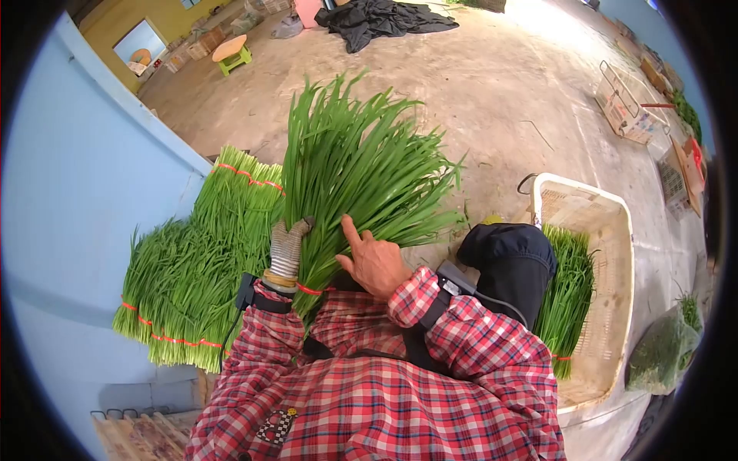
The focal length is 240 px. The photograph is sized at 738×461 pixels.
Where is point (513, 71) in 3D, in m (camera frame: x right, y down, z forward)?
(1.060, -1.030, 1.171)

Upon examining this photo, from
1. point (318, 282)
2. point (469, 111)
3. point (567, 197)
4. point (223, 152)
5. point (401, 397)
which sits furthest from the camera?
point (469, 111)

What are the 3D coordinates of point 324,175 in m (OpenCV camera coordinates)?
(-0.064, -0.068, 0.382)

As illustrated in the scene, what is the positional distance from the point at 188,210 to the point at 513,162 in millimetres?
1523

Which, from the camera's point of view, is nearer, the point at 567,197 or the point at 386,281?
the point at 386,281

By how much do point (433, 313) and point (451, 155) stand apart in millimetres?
839

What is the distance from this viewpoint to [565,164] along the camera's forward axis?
0.842m

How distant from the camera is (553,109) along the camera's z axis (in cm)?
100.1

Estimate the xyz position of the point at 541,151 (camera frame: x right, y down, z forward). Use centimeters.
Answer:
(91.3, -33.5, 91.5)

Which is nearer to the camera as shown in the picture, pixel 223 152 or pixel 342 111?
pixel 342 111

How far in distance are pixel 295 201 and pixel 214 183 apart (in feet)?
2.040

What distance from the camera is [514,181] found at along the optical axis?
0.887 meters

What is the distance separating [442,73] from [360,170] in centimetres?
128.9

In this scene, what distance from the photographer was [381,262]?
0.345 meters

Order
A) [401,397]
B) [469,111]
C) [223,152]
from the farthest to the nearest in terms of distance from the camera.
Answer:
[469,111]
[223,152]
[401,397]

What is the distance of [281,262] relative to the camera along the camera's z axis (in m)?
0.362

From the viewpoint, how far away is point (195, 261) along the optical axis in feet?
2.156

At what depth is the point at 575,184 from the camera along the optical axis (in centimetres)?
49.8

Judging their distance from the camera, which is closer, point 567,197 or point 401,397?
point 401,397

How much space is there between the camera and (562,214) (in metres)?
0.626

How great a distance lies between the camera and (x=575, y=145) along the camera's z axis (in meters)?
0.861

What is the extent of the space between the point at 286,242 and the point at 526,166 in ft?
3.569

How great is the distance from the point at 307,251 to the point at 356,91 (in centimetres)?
111.8
